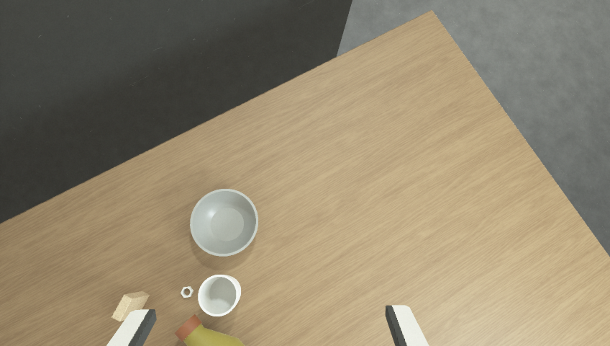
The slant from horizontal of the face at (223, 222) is 0°.
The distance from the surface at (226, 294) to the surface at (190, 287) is 46 mm.
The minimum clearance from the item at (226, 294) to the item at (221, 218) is 22 mm.
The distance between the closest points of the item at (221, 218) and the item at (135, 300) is 87 mm.
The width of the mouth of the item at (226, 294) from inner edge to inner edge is 41 mm.
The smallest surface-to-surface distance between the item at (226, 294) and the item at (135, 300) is 72 mm.
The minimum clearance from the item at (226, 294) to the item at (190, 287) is 19 mm.
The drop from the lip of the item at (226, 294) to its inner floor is 51 mm.
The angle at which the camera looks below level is 76°.
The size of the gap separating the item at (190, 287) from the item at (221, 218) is 52 mm.
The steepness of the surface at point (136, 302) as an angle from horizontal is 90°.
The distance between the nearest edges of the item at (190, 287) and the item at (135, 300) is 40 mm.
